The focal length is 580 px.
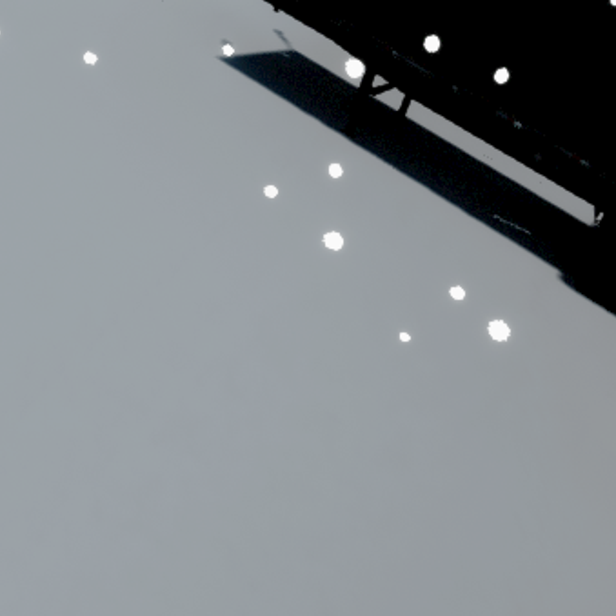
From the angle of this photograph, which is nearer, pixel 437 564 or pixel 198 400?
pixel 437 564

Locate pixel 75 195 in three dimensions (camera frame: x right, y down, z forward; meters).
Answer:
(-2.24, -1.10, 6.00)

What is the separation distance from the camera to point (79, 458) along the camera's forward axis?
3.91 m

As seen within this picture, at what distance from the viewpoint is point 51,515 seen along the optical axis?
3.59m

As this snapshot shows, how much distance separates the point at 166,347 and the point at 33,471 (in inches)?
54.8

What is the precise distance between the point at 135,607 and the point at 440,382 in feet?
10.6

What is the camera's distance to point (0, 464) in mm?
3753

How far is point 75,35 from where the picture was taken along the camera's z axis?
8.84 meters

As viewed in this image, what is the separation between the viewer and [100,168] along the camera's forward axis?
6495 mm

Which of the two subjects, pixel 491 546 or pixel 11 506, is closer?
pixel 11 506

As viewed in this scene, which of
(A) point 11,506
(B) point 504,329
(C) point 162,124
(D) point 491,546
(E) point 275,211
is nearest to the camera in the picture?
(B) point 504,329

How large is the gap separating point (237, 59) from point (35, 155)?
16.2ft

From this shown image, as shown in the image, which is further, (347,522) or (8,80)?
(8,80)

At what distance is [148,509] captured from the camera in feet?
12.4

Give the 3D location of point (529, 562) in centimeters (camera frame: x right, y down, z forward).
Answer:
(169, 193, 421)

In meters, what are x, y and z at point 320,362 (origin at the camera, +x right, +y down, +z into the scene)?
(0.14, 0.49, 5.20)

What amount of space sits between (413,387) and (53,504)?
120 inches

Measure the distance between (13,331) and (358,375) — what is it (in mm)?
2749

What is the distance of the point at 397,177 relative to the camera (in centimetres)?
862

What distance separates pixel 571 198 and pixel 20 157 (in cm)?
868

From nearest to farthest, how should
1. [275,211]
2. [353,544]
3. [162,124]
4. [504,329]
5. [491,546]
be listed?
[504,329], [353,544], [491,546], [275,211], [162,124]

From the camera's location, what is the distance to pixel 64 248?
5.40 metres

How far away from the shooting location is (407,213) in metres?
7.87
